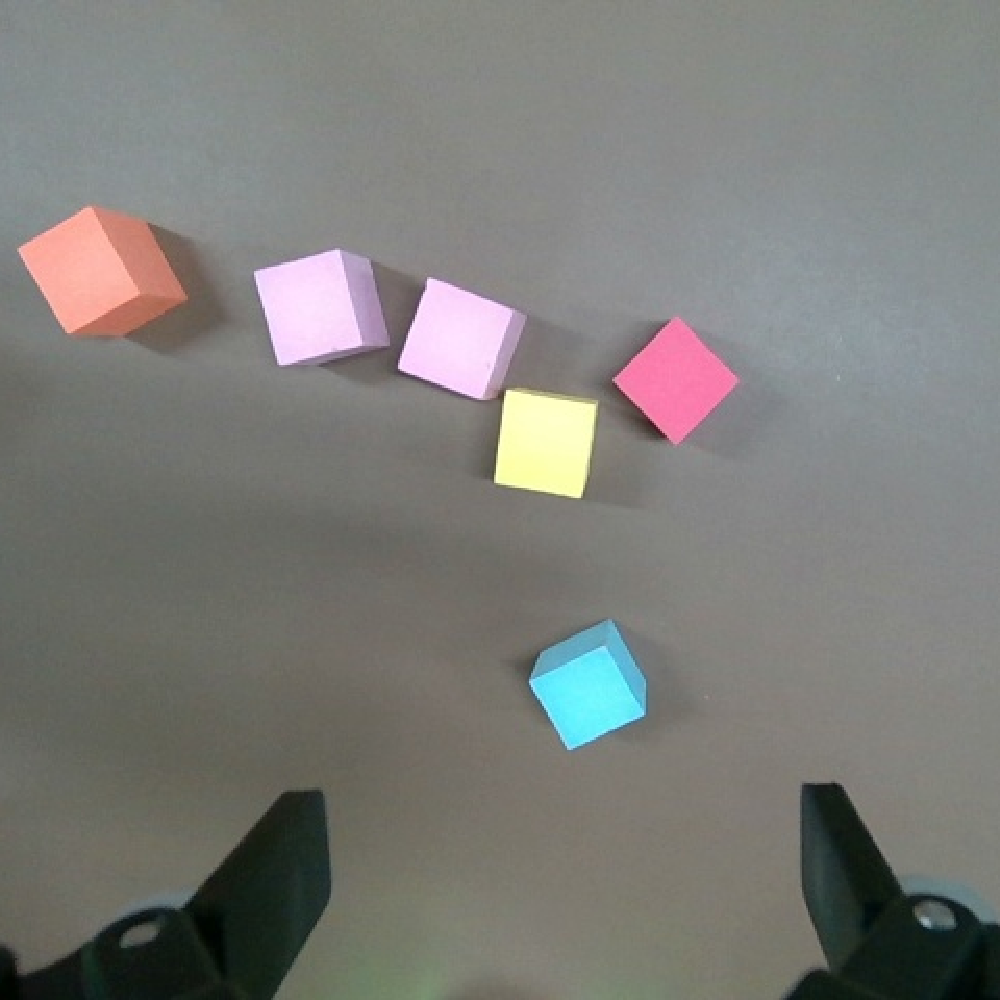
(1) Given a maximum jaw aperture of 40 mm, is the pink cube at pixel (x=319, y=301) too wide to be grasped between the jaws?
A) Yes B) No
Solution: A
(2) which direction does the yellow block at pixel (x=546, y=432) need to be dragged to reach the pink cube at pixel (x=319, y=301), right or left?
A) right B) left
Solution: B
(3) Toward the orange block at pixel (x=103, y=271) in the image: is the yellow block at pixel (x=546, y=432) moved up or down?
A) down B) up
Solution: B
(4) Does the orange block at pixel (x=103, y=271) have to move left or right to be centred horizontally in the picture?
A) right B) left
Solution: A
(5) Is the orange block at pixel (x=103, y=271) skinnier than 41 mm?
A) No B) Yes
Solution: A
